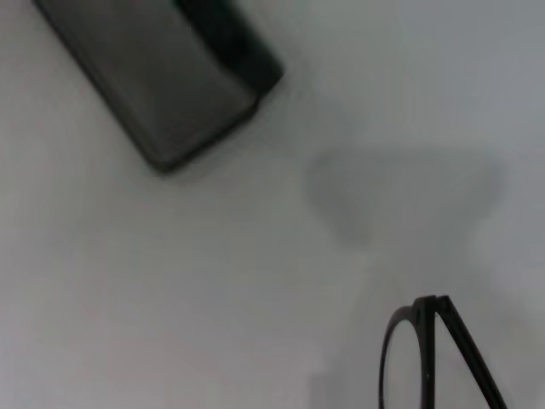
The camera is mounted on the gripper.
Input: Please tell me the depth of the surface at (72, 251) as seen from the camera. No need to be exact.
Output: Around 11 inches.
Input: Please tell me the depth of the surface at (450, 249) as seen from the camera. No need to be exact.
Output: Around 11 inches.
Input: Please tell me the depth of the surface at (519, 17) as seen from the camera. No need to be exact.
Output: Around 13 inches.
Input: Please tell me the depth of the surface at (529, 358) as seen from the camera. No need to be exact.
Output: Around 11 inches.
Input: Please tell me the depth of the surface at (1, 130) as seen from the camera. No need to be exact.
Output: Around 11 inches.
